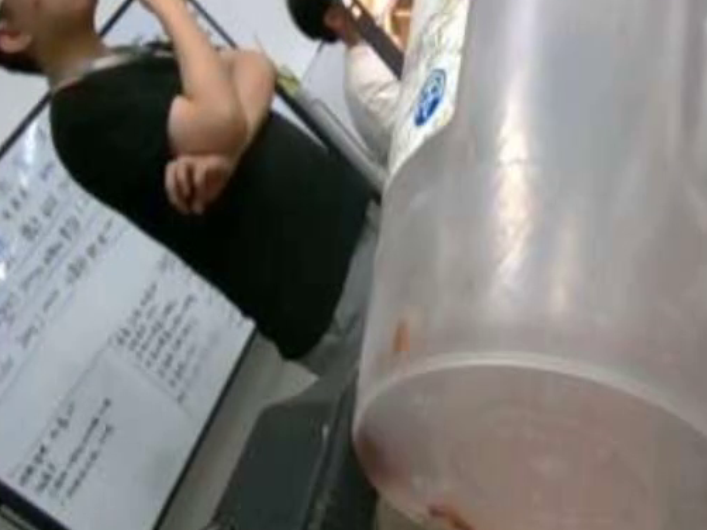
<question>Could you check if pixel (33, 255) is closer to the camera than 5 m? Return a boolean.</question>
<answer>true</answer>
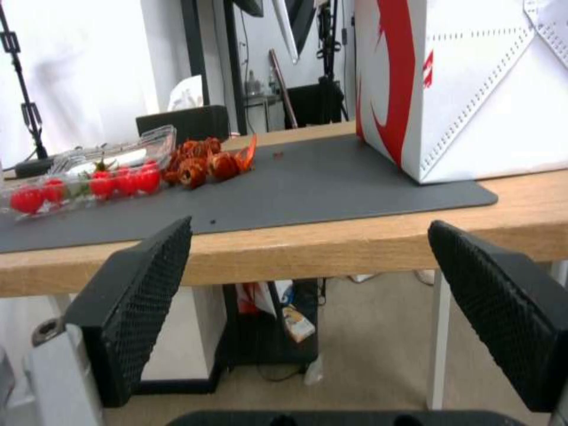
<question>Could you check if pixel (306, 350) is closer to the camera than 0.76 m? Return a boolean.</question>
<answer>false</answer>
